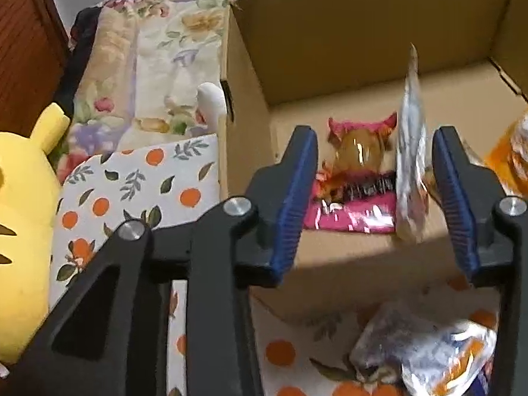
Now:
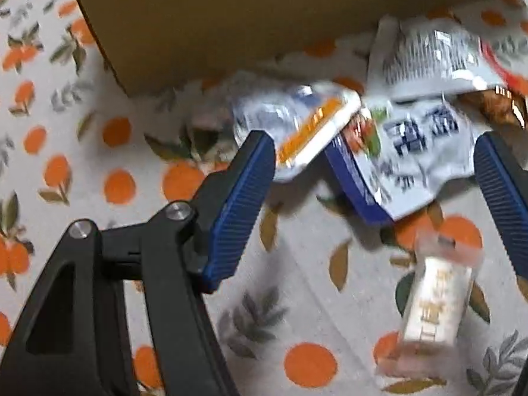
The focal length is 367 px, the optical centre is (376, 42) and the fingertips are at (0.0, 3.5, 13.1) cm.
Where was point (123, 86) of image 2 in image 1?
[280, 316]
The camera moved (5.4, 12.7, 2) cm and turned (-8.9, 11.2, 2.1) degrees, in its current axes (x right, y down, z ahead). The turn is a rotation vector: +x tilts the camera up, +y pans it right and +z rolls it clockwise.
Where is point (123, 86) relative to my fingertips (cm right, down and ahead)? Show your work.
In image 1: (280, 316)
Lens distortion: too large to triangulate
Depth ≈ 16.9 cm
Right of the camera ≈ -14.2 cm
Down from the camera ≈ 2.5 cm
From the fingertips = (right, down, depth) − fingertips = (-14.2, 2.5, 16.9) − (0.0, 3.5, 13.1) = (-14.2, -1.0, 3.8) cm
Between the fingers? no
